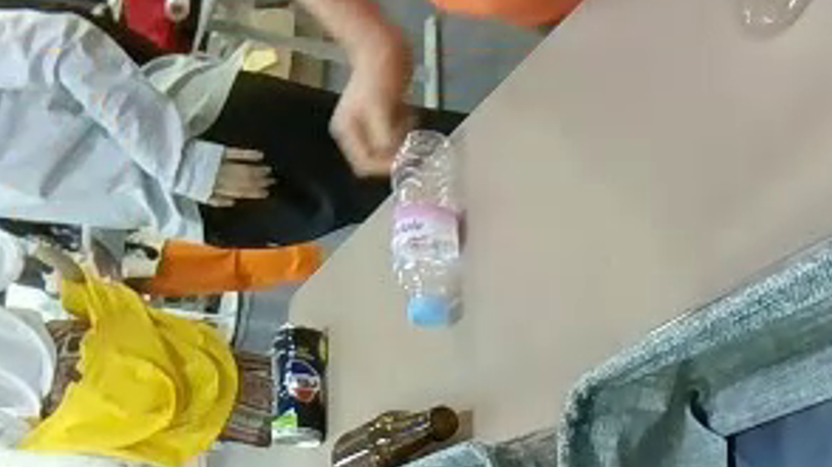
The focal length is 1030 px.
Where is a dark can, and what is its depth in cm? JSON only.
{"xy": [295, 360], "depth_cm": 115.1}
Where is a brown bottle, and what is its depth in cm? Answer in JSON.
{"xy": [397, 434], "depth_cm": 82.1}
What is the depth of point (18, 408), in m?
2.521
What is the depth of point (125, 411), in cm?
254.8
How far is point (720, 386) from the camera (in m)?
0.499
